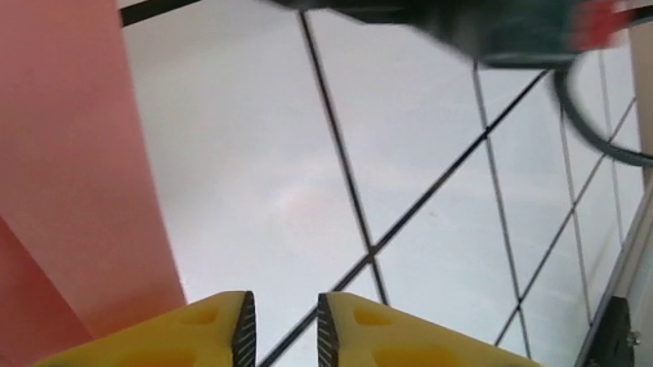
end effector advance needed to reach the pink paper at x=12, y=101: 0.02 m
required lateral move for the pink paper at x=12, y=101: Left
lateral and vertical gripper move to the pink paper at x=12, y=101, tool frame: Left: 0.05 m / up: 0.03 m
